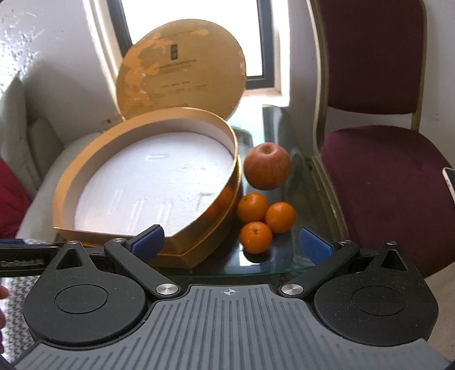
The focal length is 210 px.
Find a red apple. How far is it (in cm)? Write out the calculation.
Position in the image: (267, 162)
Edges: (243, 166), (290, 166)
Size in the image = 290 − 243 = 47 px
Real size ≈ 7.5 cm
Depth = focal length × real size ÷ size in the image = 210 × 7.5 ÷ 47 = 33.5 cm
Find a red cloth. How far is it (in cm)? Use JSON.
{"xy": [384, 171], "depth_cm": 40.6}
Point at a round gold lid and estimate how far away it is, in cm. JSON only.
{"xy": [188, 62], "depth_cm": 46.3}
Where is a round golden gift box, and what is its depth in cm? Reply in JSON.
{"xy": [187, 121], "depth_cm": 44.5}
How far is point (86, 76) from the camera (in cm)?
49.2
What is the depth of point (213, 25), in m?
0.44
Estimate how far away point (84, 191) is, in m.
0.42
